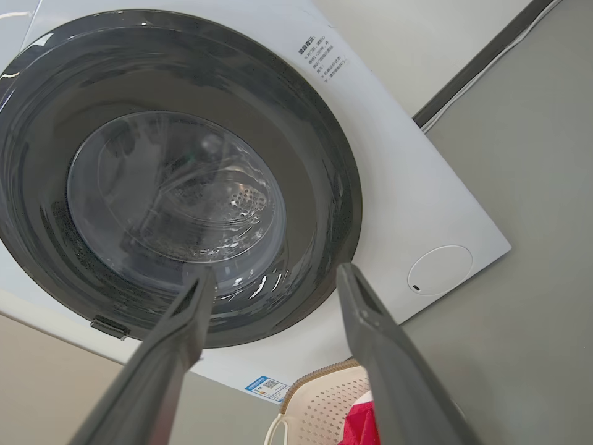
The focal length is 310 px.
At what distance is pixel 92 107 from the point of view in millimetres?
313

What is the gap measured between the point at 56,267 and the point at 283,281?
0.340 m

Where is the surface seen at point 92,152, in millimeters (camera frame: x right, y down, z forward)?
(-269, -93, 377)

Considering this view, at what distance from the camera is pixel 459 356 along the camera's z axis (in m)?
0.491

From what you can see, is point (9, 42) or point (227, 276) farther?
point (227, 276)

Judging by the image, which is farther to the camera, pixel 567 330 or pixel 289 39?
pixel 567 330

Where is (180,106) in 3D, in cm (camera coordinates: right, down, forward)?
(-12.4, -12.4, 31.5)

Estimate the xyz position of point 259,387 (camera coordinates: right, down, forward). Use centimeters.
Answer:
(-8.2, 36.8, 66.9)

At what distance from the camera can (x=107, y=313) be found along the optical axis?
46.4 cm

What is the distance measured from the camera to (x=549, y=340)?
1.391 ft

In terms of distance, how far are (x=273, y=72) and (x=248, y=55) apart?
2.9cm

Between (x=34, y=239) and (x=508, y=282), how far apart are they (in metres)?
0.715

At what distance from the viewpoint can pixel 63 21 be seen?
25.7cm

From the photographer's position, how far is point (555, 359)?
408 mm

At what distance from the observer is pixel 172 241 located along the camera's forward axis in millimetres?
476

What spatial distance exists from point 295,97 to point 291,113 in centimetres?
1.6

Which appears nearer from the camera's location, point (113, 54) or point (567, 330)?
point (113, 54)

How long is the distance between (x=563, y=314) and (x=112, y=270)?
659mm

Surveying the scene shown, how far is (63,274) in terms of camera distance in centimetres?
42.5

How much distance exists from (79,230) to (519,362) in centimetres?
65.8

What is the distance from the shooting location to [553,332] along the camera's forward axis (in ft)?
1.396
